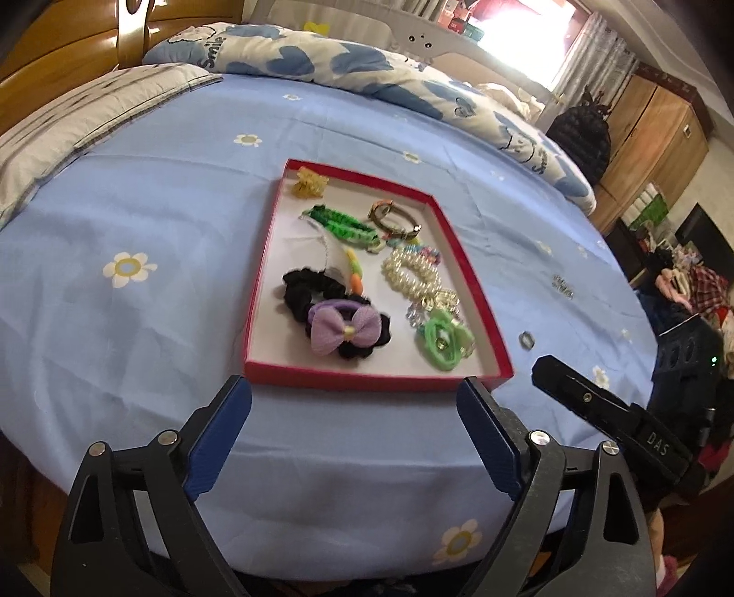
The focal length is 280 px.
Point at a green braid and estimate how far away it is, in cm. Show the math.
Location: (342, 225)
Edges: (310, 209), (376, 242)
Size in pixels = sqrt((376 - 310)^2 + (242 - 209)^2) = 74 px
Physical size: about 8.0 cm
Distance = focal length * physical size / size in pixels = 280 * 8.0 / 74 = 30.3 cm
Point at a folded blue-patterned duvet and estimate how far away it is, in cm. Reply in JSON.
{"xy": [344, 64], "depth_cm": 66.9}
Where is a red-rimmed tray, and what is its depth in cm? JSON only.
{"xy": [473, 276], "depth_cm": 28.7}
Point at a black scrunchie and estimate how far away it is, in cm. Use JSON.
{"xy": [303, 294], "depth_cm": 20.7}
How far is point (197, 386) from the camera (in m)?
0.154
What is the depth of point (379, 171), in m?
0.435
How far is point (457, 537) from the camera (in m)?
0.145
